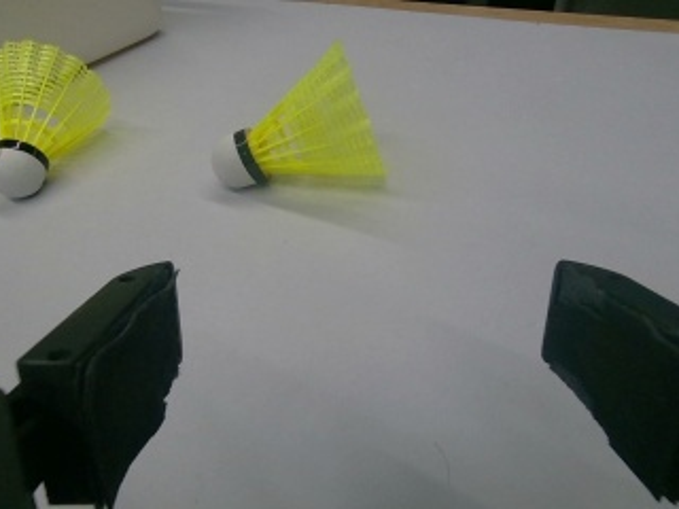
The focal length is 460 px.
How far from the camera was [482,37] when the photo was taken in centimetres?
36.6

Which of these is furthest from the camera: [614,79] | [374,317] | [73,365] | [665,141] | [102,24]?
[102,24]

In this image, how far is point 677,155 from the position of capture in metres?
0.23

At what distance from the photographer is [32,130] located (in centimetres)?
23.6

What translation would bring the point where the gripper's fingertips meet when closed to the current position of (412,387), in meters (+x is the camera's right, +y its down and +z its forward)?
(0.019, 0.035, 0.034)

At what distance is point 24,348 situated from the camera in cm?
16.4

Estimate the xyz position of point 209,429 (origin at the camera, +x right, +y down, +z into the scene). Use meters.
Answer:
(-0.040, 0.053, 0.139)

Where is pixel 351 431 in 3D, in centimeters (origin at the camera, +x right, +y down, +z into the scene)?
(0.3, 5.2, 13.7)

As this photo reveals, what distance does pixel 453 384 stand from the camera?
0.480 feet

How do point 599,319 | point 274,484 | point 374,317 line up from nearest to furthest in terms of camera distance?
point 599,319
point 274,484
point 374,317

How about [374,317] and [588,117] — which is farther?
[588,117]

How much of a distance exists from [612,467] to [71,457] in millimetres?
131

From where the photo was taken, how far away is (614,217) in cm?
20.0

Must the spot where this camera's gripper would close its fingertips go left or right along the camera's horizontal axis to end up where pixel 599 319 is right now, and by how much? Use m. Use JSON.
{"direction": "right", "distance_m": 0.041}

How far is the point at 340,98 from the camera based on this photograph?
0.20m

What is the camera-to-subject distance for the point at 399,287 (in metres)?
0.18

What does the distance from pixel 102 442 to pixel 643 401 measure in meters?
0.08

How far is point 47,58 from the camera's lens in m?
0.24

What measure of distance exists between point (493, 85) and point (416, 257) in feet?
0.56

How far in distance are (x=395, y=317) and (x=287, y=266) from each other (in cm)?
5.0

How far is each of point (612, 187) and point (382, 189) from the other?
10.5cm

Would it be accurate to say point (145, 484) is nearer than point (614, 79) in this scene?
Yes

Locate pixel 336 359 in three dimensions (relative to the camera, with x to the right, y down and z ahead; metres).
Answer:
(-0.001, 0.035, 0.155)

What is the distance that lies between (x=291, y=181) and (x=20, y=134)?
0.473 feet

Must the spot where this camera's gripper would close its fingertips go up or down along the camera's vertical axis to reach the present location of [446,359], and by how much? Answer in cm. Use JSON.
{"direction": "down", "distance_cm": 2.8}

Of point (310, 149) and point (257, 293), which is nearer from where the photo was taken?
point (257, 293)

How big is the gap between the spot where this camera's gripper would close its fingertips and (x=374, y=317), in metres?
0.06
